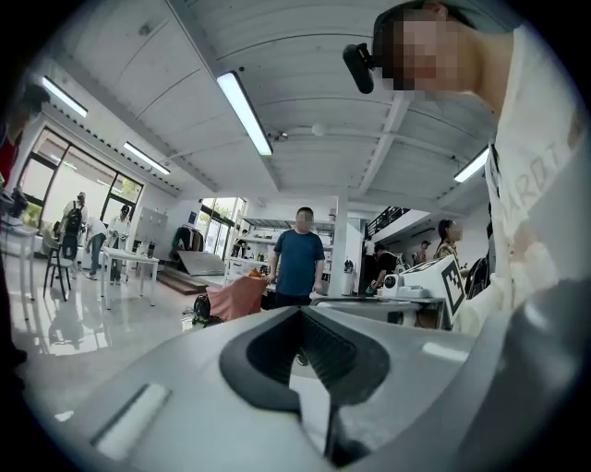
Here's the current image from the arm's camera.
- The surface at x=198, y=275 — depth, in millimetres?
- Depth: 3338 mm.
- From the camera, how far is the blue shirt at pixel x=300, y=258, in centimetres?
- I'd say 156.4 cm.
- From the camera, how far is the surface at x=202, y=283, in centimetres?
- 304.8 cm or so.
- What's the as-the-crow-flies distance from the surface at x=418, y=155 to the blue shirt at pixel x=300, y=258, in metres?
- 2.376 m
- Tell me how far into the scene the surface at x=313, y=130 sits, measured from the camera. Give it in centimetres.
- 138.1 cm or so.
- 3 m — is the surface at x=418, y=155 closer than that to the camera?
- Yes.
